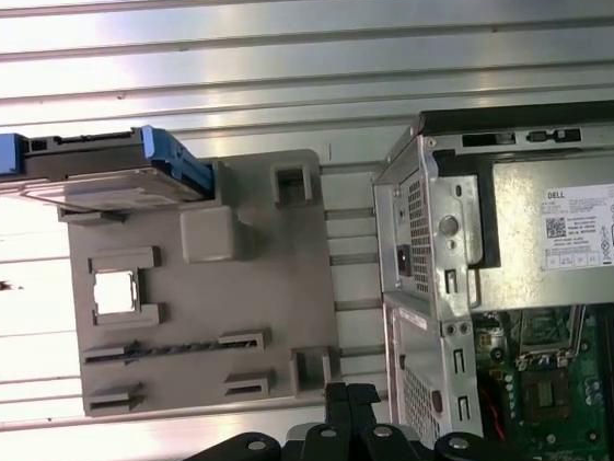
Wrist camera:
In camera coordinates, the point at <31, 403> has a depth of 374 millimetres.
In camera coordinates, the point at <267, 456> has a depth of 107 millimetres.
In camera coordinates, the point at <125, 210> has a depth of 352 millimetres.
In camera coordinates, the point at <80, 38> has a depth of 391 millimetres.
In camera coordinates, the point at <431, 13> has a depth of 389 millimetres.
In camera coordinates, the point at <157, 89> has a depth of 388 millimetres.
